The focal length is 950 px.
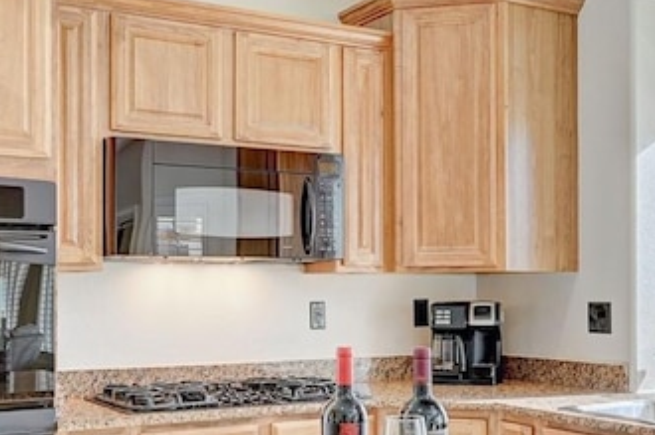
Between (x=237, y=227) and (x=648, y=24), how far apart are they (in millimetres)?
1774

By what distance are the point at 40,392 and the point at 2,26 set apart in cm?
109

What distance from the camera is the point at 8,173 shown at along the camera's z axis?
294cm

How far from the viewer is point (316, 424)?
335cm

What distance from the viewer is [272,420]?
327 cm

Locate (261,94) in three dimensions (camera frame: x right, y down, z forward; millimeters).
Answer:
(-247, -458, 3634)

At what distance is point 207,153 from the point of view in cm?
347

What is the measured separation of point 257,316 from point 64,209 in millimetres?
974

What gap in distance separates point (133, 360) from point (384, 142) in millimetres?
1305

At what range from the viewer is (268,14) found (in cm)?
364

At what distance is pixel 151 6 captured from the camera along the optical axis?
345cm

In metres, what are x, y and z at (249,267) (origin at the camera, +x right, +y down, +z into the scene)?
(-0.32, 0.20, 3.91)

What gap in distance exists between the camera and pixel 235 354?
12.7 feet

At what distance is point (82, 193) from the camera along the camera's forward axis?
3309mm

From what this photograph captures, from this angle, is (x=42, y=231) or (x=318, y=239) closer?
(x=42, y=231)

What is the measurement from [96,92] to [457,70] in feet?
4.55

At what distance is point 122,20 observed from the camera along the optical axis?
134 inches

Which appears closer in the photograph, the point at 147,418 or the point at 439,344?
the point at 147,418

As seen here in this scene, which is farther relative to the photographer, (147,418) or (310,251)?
(310,251)

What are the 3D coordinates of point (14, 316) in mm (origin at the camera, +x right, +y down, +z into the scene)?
(-922, 296, 2855)

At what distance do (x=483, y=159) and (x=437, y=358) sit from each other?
902 millimetres
